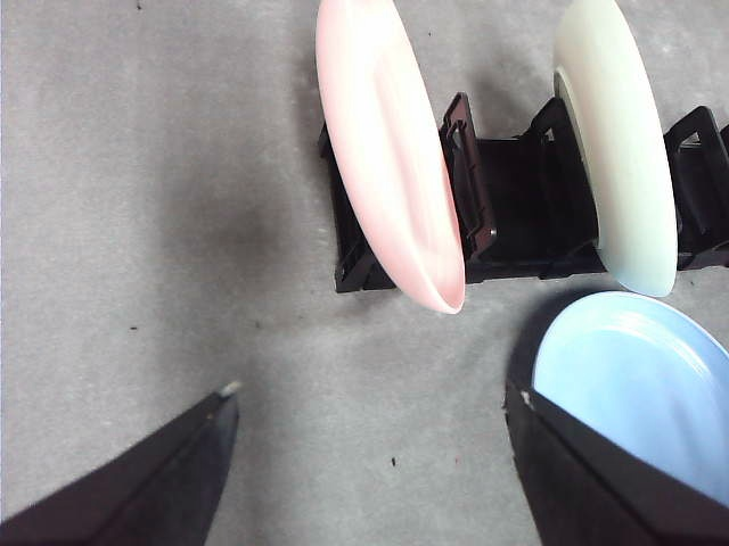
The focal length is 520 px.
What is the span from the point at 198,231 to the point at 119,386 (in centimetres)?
10.7

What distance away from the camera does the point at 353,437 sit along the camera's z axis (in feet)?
1.070

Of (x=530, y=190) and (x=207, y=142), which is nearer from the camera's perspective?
(x=207, y=142)

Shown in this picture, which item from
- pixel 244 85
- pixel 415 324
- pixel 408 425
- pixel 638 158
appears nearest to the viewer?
pixel 638 158

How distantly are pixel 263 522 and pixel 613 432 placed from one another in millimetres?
246

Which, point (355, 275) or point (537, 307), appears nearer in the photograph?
point (355, 275)

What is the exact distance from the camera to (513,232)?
0.396 m

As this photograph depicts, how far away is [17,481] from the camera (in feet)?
0.901

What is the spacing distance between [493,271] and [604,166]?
117 mm

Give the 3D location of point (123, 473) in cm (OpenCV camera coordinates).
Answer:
(-4.0, 3.2, 8.3)

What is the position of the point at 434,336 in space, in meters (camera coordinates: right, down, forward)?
(0.043, 0.044, 0.363)

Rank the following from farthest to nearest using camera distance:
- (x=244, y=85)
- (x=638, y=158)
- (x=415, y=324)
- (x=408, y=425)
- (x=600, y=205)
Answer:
(x=244, y=85), (x=415, y=324), (x=408, y=425), (x=600, y=205), (x=638, y=158)

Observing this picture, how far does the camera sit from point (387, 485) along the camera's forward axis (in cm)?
32.2

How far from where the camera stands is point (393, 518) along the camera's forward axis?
317mm

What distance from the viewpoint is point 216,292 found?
33.4 cm

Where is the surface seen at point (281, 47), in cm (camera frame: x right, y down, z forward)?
(-7.2, -17.9, 41.1)

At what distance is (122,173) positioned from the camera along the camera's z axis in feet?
1.129

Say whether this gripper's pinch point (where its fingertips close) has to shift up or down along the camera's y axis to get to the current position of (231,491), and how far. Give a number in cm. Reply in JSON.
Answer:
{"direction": "down", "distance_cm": 9.6}

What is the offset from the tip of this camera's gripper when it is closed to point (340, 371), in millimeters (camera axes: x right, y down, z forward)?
(-23, 34, 214)

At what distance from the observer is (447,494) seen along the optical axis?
1.080 ft

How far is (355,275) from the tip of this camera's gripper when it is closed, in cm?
20.7

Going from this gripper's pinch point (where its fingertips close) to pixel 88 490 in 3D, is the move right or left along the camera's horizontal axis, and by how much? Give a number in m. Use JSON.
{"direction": "left", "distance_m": 0.044}

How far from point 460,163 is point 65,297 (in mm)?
277

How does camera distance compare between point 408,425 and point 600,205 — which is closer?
point 600,205

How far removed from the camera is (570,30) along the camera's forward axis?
291 mm

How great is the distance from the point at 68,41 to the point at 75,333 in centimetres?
21.2

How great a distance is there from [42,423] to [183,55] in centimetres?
26.8
